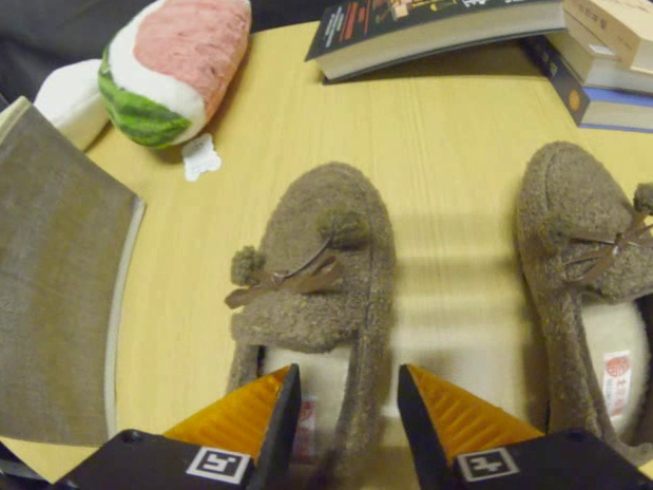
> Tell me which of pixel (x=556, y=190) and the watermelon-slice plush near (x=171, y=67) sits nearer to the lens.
Pixel (x=556, y=190).
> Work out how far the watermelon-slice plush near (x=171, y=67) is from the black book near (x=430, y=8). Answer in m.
Roughly 0.259m.
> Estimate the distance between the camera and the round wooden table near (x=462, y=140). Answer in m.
Roughly 0.252m.
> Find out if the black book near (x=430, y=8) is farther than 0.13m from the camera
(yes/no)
Yes.
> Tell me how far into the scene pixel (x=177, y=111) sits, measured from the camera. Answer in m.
Roughly 0.255m.
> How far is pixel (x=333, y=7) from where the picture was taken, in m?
Roughly 0.356m.
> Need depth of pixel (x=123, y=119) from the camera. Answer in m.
Roughly 0.249m.
